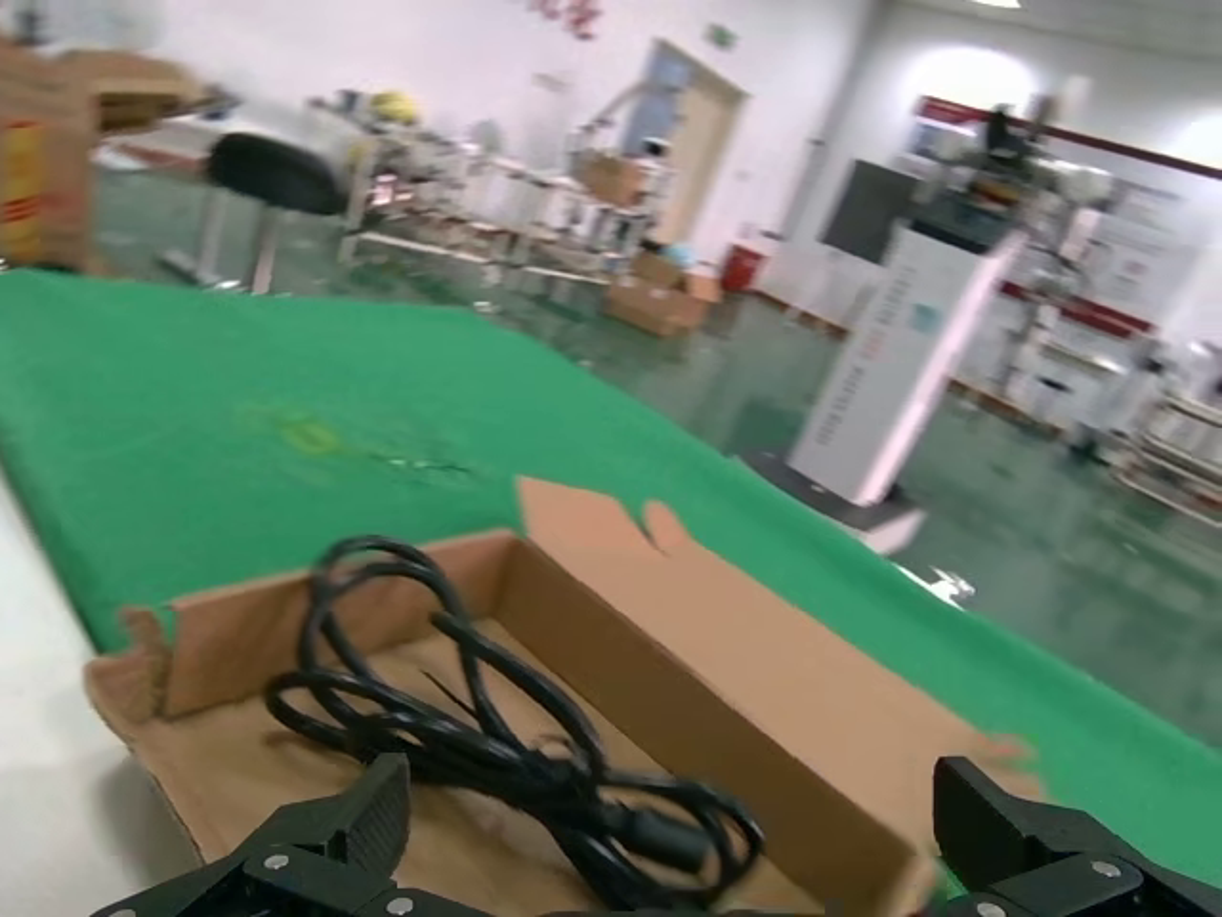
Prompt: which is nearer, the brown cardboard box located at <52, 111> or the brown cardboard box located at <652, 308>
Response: the brown cardboard box located at <52, 111>

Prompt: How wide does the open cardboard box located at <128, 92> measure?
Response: 5.8 in

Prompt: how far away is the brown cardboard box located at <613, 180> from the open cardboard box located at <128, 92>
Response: 161.3 in

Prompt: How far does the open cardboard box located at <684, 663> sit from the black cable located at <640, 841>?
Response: 3.8 in

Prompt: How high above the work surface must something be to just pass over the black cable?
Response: 2.4 in

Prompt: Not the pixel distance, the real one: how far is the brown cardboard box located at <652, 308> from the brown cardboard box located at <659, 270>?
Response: 11.7 in

